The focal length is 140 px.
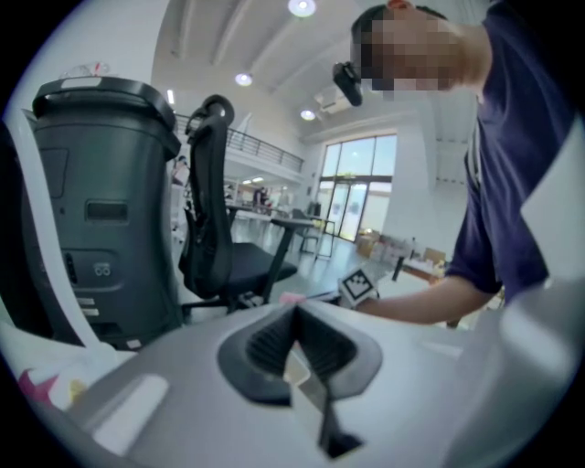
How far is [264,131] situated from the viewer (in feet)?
15.30

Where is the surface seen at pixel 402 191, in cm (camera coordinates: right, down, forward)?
(312.8, -126.1, 325.3)

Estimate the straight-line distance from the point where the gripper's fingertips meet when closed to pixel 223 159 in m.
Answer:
0.41

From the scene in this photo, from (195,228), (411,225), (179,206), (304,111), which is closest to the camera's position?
(195,228)

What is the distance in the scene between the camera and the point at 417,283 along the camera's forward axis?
78.9cm

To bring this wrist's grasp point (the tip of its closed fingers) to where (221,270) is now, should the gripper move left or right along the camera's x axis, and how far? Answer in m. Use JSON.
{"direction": "left", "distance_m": 0.265}

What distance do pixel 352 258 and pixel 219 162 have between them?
331.9 cm

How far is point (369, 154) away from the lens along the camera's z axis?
4164 mm

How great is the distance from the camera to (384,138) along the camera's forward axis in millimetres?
3693

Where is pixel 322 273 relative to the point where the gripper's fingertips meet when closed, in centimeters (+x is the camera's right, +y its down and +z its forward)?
(41.7, 52.6, 188.5)

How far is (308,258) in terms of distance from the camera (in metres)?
2.51

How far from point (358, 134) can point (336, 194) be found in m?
2.47

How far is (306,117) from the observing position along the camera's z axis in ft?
14.29

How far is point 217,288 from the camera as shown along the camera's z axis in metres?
0.45

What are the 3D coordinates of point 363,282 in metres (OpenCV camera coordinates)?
(0.144, 0.099, 0.259)

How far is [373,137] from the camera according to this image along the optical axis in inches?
157.23

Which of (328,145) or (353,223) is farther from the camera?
(328,145)

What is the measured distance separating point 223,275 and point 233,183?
523.1cm

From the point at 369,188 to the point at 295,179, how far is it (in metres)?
3.24

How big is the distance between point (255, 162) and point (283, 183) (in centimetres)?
161.1

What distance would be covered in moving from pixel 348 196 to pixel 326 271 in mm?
3804

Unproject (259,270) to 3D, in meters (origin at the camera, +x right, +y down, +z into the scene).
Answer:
(-0.165, 0.166, 0.631)

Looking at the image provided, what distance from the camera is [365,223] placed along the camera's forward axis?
174.60 inches

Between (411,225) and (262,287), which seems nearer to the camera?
(262,287)

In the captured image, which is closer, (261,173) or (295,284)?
(295,284)

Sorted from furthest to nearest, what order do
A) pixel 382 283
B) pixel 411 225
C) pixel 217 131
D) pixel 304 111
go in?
pixel 304 111 > pixel 411 225 > pixel 382 283 > pixel 217 131

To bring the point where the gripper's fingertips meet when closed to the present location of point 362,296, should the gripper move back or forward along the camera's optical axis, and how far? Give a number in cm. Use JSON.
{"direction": "forward", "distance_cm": 14.1}
